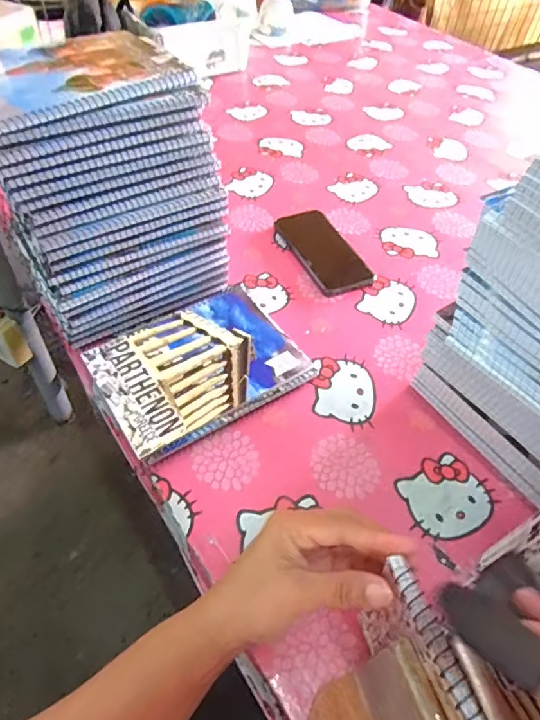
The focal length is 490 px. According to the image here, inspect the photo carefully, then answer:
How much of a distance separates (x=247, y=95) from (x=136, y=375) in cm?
76.2

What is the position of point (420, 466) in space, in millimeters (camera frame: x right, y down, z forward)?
(145, 103, 471)

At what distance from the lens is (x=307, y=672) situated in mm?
359

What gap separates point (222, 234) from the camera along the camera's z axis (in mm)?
557

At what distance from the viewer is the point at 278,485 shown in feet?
1.483

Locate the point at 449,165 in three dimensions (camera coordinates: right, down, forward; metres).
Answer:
(0.313, -0.340, 0.853)

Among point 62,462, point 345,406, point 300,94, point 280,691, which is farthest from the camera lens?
point 62,462

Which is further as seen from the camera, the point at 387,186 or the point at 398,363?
the point at 387,186

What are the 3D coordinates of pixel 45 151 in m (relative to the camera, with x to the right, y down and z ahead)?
(-0.195, -0.181, 0.423)

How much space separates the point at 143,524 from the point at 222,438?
0.826 m

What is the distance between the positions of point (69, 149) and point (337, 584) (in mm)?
413

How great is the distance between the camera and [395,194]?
2.565 ft

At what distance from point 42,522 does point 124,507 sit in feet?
0.741

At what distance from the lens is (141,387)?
0.496m

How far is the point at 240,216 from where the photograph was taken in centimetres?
72.4

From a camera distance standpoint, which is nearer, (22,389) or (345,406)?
(345,406)

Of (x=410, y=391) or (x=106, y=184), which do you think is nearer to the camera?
(x=106, y=184)

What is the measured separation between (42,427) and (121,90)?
4.013ft

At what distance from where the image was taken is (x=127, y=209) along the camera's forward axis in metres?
0.491

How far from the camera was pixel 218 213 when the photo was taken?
0.545m

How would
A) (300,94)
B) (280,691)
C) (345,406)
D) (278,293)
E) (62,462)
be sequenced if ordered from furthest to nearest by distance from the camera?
1. (62,462)
2. (300,94)
3. (278,293)
4. (345,406)
5. (280,691)

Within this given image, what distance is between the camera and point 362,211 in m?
0.746

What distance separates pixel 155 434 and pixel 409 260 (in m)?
0.425
